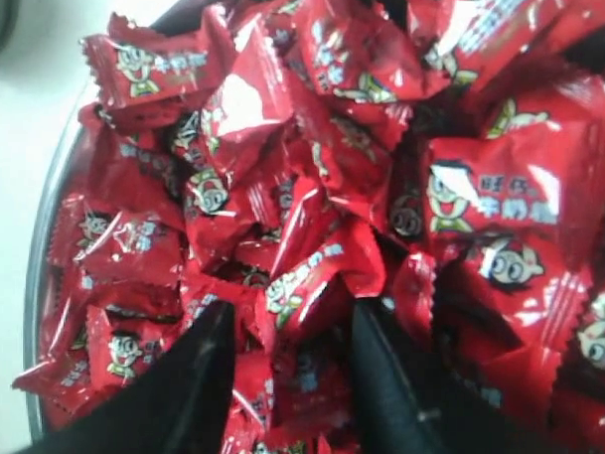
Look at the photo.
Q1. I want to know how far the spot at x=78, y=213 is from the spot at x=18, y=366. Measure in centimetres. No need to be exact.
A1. around 14 cm

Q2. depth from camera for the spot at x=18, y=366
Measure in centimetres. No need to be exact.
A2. around 26 cm

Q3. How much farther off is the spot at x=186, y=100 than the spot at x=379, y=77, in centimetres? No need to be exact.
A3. around 3 cm

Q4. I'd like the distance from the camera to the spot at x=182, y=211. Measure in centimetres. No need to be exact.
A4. around 15 cm

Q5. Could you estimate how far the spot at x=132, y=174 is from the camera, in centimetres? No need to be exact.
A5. around 14 cm

